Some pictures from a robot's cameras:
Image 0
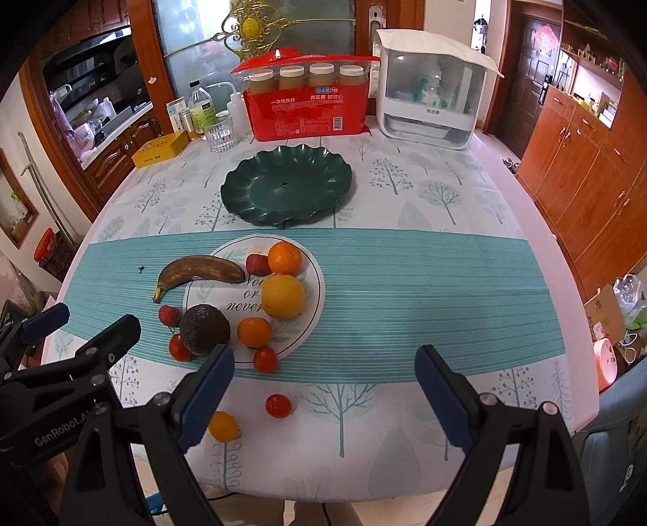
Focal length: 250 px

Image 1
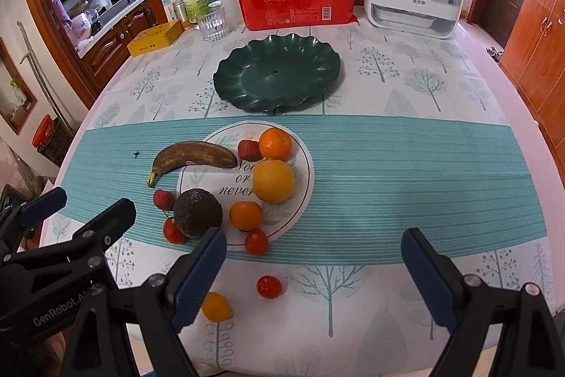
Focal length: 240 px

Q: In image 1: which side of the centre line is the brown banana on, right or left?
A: left
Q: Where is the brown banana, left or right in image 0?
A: left
